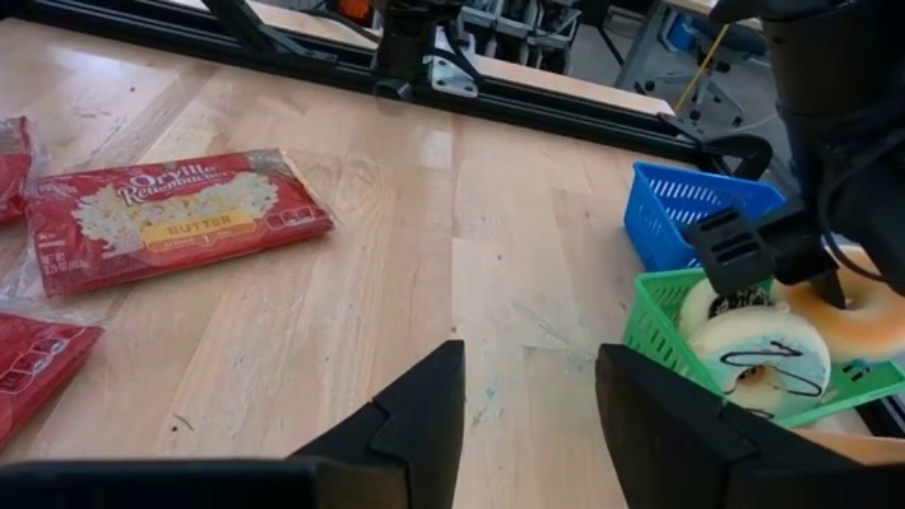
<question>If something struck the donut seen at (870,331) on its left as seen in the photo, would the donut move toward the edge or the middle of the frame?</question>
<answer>The edge</answer>
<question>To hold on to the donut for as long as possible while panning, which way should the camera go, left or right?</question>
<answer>Right</answer>
